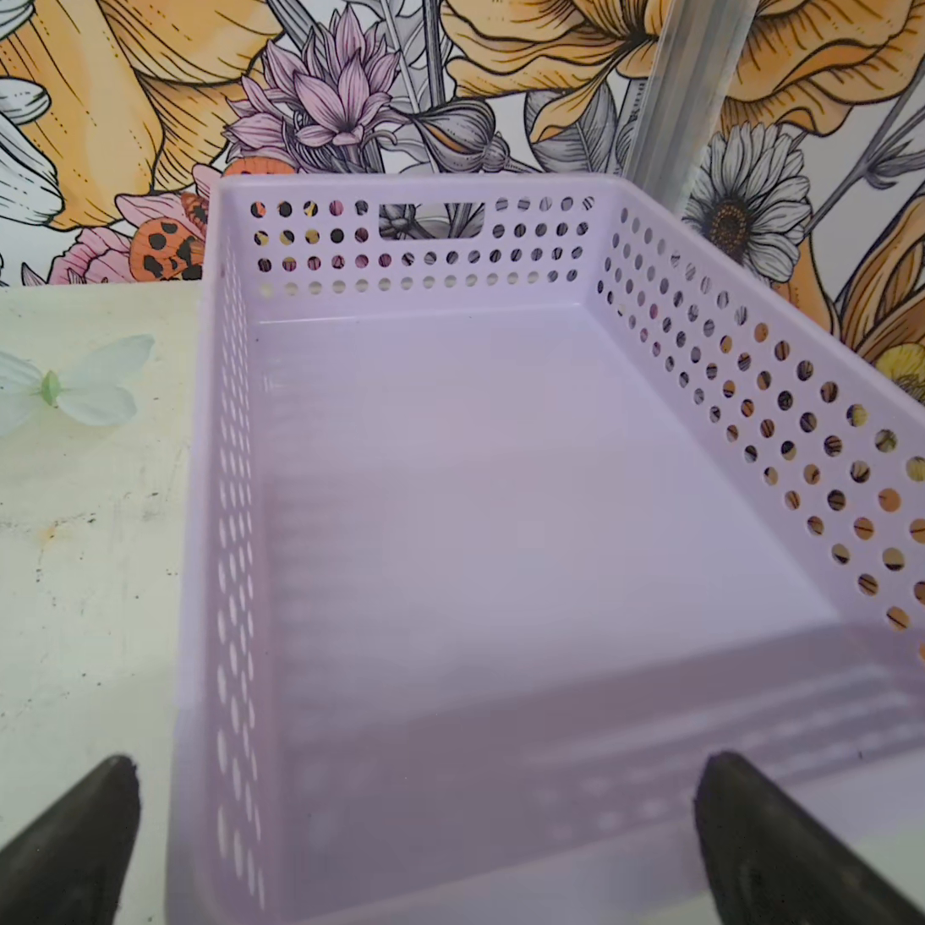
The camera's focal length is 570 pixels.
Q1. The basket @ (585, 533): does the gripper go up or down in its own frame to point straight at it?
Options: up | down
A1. down

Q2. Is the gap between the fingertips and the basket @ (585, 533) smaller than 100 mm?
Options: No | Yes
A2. No

